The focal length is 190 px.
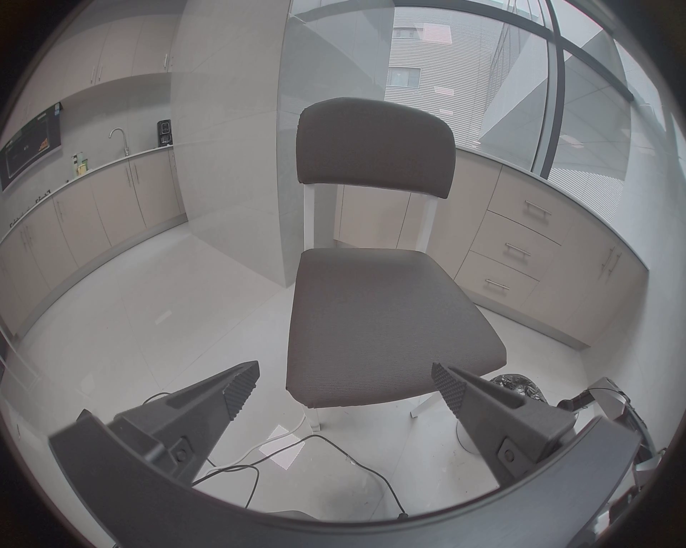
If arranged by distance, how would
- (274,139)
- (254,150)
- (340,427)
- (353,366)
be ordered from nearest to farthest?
(353,366) < (340,427) < (274,139) < (254,150)

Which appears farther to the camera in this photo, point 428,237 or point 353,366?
point 428,237

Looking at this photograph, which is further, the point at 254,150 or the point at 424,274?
the point at 254,150

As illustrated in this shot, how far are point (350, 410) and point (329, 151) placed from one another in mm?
738

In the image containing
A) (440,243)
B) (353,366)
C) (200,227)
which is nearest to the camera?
(353,366)

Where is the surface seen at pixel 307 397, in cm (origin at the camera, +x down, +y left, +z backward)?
(14.6, 4.2, -19.2)

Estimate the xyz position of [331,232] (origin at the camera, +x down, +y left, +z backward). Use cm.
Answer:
(-26.8, 7.3, -117.8)

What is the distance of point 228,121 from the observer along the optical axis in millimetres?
574

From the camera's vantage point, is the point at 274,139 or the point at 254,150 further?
the point at 254,150

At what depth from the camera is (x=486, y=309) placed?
3.220 ft

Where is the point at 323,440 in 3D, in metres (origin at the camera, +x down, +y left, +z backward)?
(0.507, 0.059, -0.441)

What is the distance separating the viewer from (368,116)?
31.4 centimetres

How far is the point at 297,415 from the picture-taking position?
493 millimetres

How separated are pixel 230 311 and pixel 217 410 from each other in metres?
0.892

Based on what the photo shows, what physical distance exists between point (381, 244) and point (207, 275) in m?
1.075

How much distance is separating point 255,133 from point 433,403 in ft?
3.512

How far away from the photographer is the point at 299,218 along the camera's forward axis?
2.708 feet

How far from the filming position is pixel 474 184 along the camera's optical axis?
679 mm

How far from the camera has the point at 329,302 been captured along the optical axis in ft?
1.038

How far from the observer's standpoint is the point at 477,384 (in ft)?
0.198

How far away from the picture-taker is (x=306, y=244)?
19.05 inches

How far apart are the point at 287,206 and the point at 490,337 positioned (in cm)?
78.4

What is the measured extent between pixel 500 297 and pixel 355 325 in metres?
1.054
